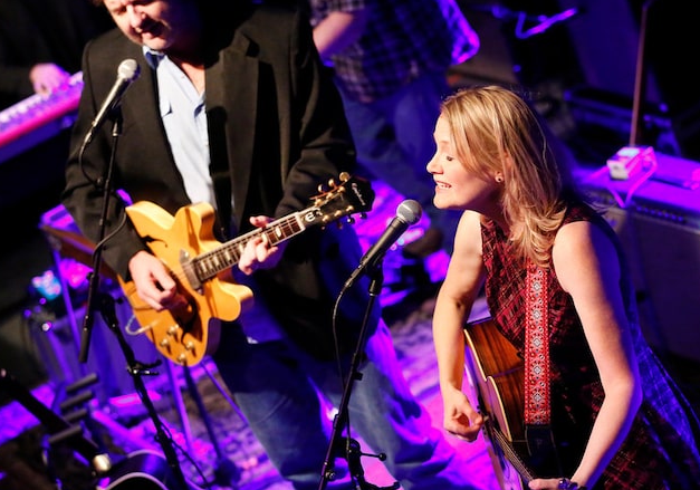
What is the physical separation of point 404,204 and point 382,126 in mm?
2821

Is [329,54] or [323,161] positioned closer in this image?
[323,161]

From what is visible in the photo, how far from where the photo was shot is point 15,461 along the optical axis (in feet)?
19.2

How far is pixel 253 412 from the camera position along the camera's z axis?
3.58 m

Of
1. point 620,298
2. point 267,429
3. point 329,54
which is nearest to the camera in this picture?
point 620,298

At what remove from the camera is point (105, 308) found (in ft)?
11.9

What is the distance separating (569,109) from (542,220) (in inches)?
194

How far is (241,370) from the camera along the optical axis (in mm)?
3551

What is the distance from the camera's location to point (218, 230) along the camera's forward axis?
11.4 ft

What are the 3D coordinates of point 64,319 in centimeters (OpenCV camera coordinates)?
(-149, 39, 550)

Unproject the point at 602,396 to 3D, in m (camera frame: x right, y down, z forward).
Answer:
(0.66, 0.40, 2.69)

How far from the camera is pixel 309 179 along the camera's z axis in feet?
10.5

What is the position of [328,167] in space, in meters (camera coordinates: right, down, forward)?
(-0.07, -0.24, 3.22)

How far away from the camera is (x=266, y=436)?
3620 millimetres

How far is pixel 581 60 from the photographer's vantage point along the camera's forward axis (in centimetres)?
698

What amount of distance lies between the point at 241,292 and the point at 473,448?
184 cm

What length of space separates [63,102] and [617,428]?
374 cm

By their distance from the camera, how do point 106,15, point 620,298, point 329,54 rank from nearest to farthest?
1. point 620,298
2. point 329,54
3. point 106,15

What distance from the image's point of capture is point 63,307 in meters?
5.52

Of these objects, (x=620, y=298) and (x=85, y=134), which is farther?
(x=85, y=134)

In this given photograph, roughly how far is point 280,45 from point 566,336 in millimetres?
1313

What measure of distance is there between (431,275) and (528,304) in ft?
10.8
